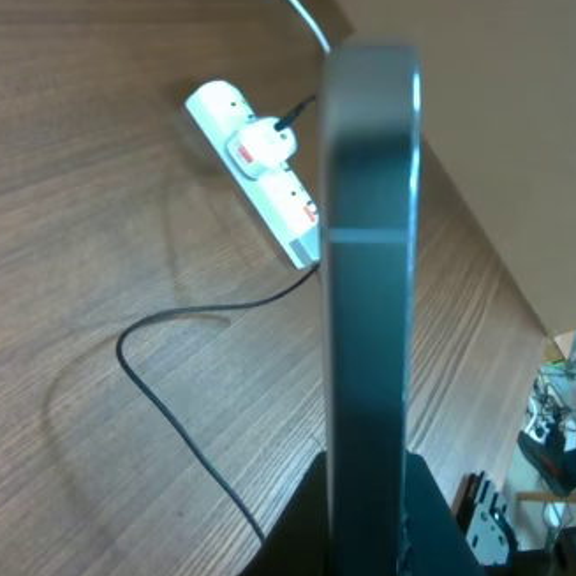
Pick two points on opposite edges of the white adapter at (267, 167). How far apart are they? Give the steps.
True size ≈ 6.5 cm
Edge pixels: (241, 186), (295, 149)
Size in the image = √((295 − 241)² + (186 − 149)²) = 65 px
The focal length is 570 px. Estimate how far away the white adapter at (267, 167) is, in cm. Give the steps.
Depth = focal length × true size / size in the image = 570 × 6.5 / 65 = 57.0 cm
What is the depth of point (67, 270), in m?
0.414
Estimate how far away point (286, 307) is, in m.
0.559
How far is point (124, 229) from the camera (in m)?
0.461
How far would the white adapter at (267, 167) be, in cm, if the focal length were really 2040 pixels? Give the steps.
Depth = focal length × true size / size in the image = 2040 × 6.5 / 65 = 204.0 cm
